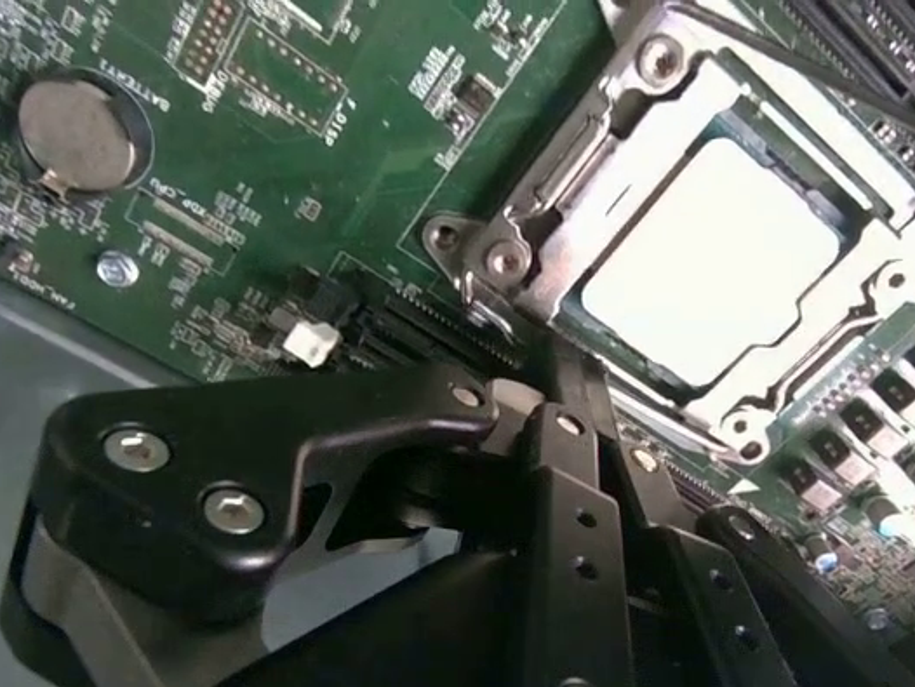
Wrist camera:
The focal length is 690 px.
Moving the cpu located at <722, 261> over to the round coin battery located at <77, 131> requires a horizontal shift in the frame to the left.
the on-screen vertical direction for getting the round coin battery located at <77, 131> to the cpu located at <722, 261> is down
